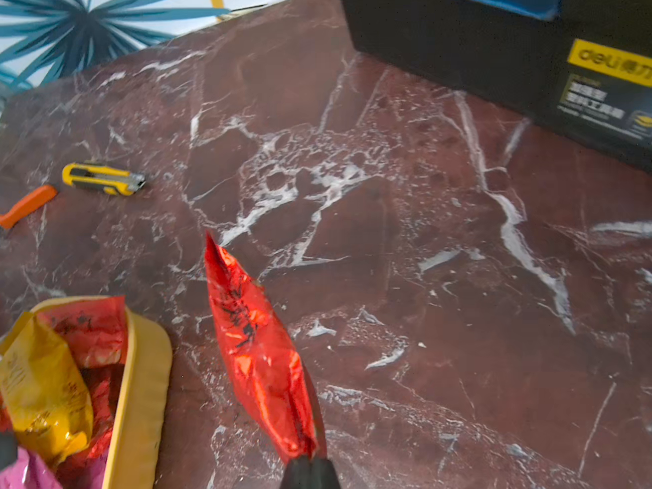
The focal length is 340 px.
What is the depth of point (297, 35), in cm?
41.0
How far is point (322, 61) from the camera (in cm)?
38.3
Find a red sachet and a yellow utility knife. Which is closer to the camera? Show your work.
Red sachet: pixel (263, 361), depth: about 10.9 cm
Yellow utility knife: pixel (113, 181), depth: about 42.7 cm
Depths: 10.9 < 42.7
Closer to the camera: red sachet
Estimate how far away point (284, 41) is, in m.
0.415
